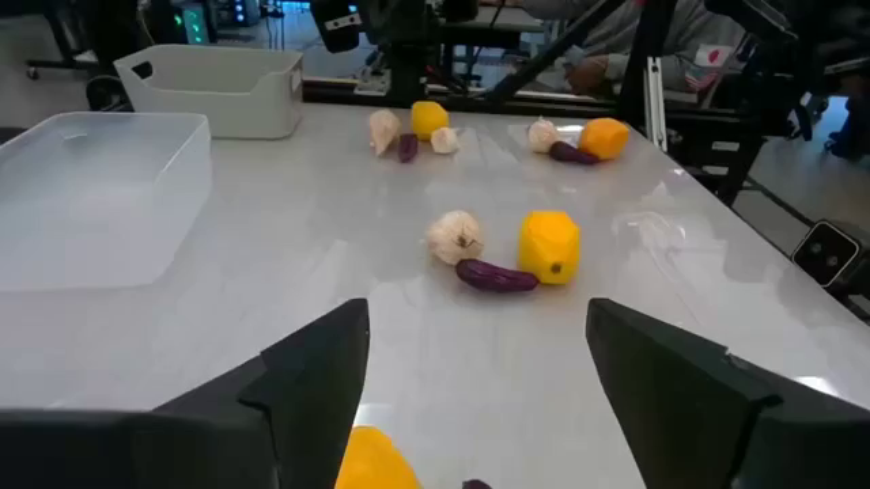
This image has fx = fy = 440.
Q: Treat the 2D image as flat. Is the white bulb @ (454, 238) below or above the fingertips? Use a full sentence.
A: In the 2D image, the white bulb @ (454, 238) is above the fingertips.
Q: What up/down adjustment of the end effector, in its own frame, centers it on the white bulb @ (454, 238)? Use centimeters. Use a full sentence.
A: The TCP, moving up or down in gripper coordinates to center on the white bulb @ (454, 238), needs to go 5.2 cm down.
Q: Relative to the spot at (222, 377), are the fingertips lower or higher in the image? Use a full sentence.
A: The fingertips are higher in the image.
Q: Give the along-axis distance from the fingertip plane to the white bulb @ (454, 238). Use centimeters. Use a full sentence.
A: Measured along the approach axis, the fingertips are short of the white bulb @ (454, 238) by 22.2 cm.
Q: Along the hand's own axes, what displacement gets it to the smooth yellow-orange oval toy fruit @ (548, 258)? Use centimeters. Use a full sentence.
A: The TCP reaches the smooth yellow-orange oval toy fruit @ (548, 258) after a tool-frame translation of 6.9 cm to the right, 6.1 cm down and 20.1 cm forward.
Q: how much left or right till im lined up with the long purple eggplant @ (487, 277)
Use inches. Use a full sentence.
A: To line the gripper up with the long purple eggplant @ (487, 277), it needs to move 1.0 in to the right.
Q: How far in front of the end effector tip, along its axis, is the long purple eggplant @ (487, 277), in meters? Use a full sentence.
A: To be level with the long purple eggplant @ (487, 277), the gripper must still advance 0.194 m.
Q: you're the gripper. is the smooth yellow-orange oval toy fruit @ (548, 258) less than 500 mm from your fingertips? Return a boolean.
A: true
